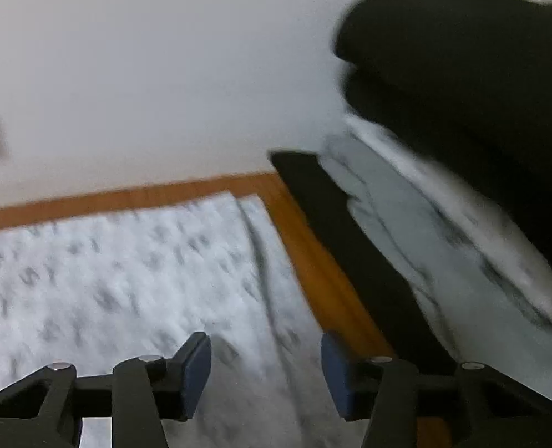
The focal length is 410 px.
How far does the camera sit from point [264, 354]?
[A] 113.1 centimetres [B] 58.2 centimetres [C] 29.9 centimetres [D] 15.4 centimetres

[D] 15.4 centimetres

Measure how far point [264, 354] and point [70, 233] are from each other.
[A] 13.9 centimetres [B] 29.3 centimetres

[A] 13.9 centimetres

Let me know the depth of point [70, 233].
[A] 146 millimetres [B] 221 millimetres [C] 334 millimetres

[B] 221 millimetres

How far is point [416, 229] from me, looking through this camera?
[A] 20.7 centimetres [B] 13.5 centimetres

[A] 20.7 centimetres

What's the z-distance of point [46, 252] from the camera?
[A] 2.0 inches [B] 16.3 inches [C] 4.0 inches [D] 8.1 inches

[D] 8.1 inches

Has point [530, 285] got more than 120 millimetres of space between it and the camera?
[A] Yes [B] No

[A] Yes

